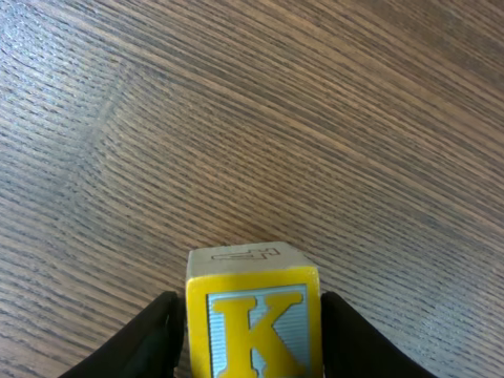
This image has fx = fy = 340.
[request] In the wrist cam, what up/down offset separates the end effector's pointing axis from the yellow cube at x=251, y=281? Use a full sentence.
[reply] In the tool frame, the up-or-down offset from the tool line to the yellow cube is 25 millimeters up.
